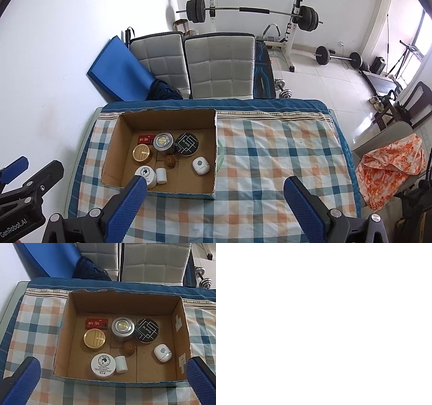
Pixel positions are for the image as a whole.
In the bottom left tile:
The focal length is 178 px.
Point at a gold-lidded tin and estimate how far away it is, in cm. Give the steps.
Pixel: (94, 338)
Opposite edges: (83, 338), (105, 338)
Size in pixels = 105 - 83 = 22 px
True size: about 6.5 cm
Distance from the camera = focal length * true size / size in pixels = 178 * 6.5 / 22 = 52.6 cm
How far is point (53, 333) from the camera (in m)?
0.551
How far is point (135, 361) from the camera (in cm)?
50.4
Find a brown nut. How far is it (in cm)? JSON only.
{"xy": [129, 348], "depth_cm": 51.9}
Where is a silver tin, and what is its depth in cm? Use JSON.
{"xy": [122, 329], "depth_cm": 50.7}
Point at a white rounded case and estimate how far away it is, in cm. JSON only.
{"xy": [163, 353], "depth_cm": 49.1}
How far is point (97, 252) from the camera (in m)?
1.072
